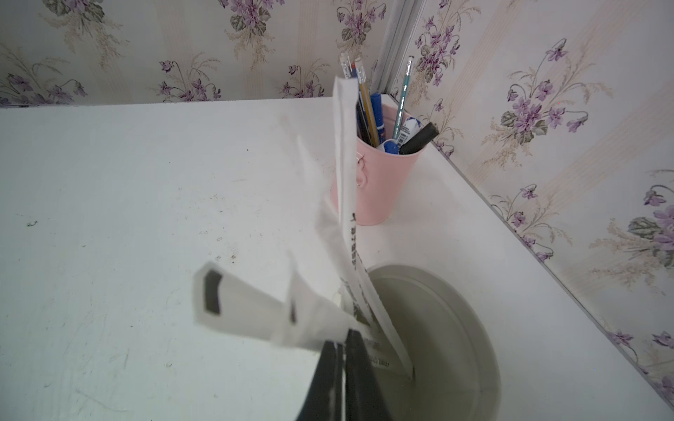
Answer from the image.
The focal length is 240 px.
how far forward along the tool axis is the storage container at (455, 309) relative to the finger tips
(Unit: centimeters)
5.3 cm
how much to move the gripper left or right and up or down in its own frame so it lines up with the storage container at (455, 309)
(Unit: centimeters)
right 7.8 cm, down 4.0 cm
